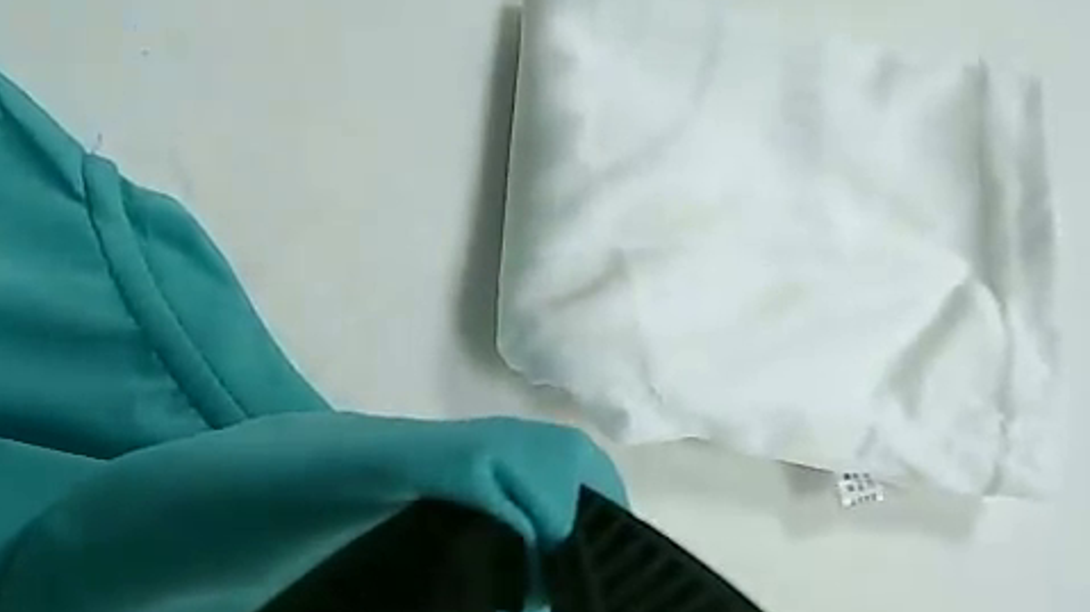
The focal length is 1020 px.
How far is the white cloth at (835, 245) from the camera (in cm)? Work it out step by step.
Physical size ~ 15.5 cm
Edges: (507, 196), (1052, 278)
Apparent size = sqrt((1052 - 507)**2 + (278 - 196)**2) = 551 px
Distance = focal length * physical size / apparent size = 1020 * 15.5 / 551 = 28.7 cm
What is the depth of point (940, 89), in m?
0.311
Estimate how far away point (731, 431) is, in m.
0.246
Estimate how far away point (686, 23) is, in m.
0.297
